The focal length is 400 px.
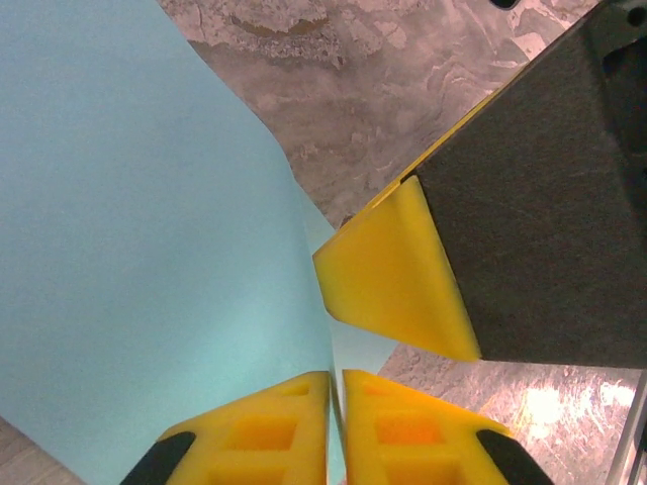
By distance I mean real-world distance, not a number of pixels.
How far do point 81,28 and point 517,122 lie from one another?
0.114m

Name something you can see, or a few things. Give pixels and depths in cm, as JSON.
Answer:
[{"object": "sheet", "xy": [152, 253], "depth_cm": 11.0}]

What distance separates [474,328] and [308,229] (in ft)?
0.247

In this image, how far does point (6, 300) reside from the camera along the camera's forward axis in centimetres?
9.2

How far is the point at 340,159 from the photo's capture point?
5.77 inches

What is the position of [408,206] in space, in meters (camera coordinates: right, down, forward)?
(0.014, -0.006, 0.070)

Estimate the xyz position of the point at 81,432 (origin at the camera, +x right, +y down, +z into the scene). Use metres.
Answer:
(-0.061, 0.047, 0.096)

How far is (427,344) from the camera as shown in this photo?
7.7cm

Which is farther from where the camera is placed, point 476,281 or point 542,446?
point 542,446

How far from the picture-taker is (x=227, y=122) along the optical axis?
126mm

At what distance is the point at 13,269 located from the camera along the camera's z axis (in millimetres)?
93

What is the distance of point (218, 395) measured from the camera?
0.114 metres

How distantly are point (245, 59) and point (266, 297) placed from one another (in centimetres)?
7.9

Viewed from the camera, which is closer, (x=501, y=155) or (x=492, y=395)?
(x=501, y=155)

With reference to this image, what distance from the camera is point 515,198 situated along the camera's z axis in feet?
0.218

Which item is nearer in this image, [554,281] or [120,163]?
[554,281]

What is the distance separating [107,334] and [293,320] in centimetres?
5.3

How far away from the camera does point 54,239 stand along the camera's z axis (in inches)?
3.87
